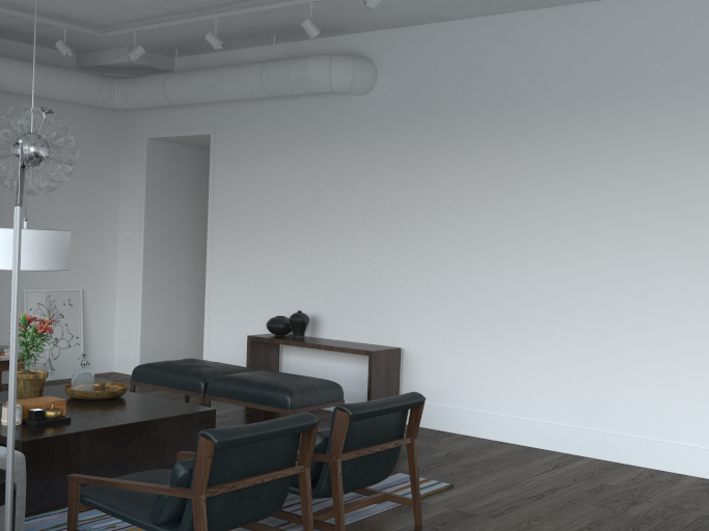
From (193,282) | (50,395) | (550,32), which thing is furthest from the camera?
(193,282)

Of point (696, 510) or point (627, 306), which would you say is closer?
point (696, 510)

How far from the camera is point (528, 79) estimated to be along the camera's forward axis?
266 inches

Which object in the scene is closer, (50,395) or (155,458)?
(155,458)

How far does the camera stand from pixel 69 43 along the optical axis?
28.6ft

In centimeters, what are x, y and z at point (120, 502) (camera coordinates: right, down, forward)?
(-102, 104, 408)

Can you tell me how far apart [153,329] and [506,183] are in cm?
445

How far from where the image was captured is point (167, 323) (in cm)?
980

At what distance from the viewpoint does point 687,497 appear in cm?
547

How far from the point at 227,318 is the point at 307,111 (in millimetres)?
2112

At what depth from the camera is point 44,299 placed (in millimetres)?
9063

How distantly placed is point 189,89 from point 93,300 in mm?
2537

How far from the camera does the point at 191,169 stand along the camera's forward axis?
32.7ft

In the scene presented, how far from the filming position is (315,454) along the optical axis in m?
4.39

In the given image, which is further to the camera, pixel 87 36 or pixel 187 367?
pixel 87 36

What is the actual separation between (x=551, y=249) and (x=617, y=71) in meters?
1.34

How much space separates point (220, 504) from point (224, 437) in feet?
1.14

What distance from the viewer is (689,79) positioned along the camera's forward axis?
601 cm

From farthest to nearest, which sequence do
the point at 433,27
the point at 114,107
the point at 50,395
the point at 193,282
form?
the point at 193,282, the point at 114,107, the point at 433,27, the point at 50,395

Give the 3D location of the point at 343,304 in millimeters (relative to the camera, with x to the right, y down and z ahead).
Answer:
(-96, 331, 7855)

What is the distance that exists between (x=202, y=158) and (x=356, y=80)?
308 centimetres

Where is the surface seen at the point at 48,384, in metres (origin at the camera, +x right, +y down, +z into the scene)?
(-2.90, 1.13, 8.87)

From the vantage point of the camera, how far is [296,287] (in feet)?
26.9
